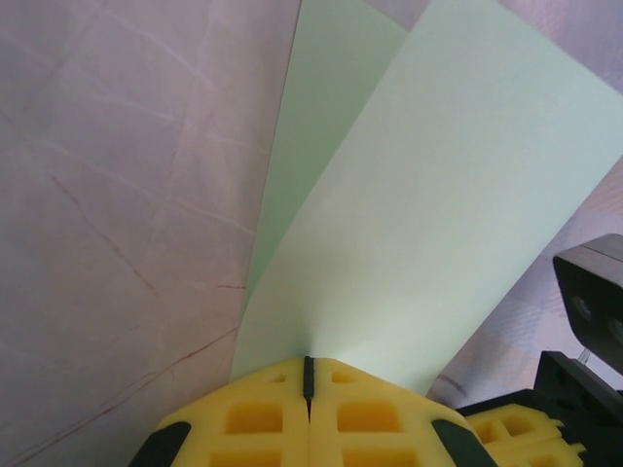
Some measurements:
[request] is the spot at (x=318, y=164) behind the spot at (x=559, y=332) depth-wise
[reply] no
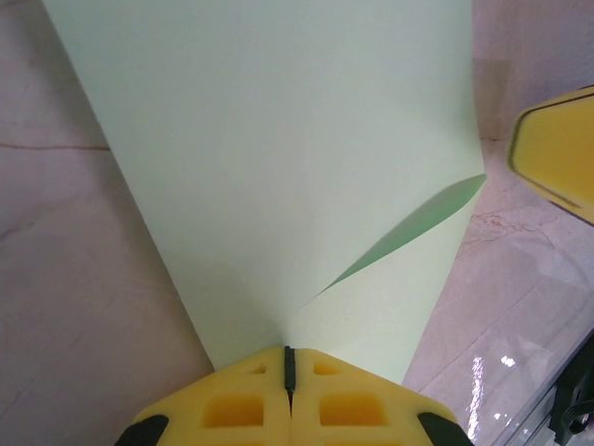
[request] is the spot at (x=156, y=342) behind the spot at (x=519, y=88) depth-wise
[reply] no
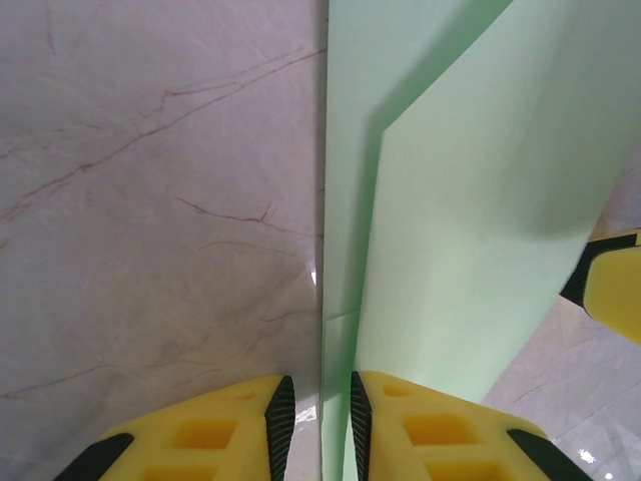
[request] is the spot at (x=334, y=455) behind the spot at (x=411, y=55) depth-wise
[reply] yes
